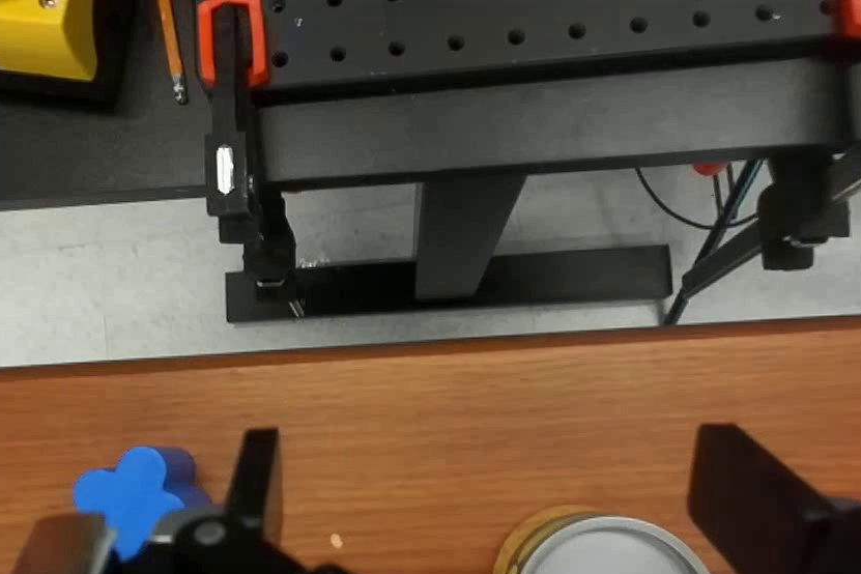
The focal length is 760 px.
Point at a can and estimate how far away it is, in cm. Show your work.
Pixel: (607, 570)
Edge pixels: (495, 563), (708, 569)
Apparent size = √((708 - 495)² + (569 - 563)²) = 213 px
Actual size ≈ 8.0 cm
Depth = focal length · actual size / apparent size = 760 · 8.0 / 213 = 28.5 cm
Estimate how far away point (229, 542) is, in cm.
11.2
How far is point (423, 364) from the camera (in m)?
0.319
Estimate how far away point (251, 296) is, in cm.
107.0
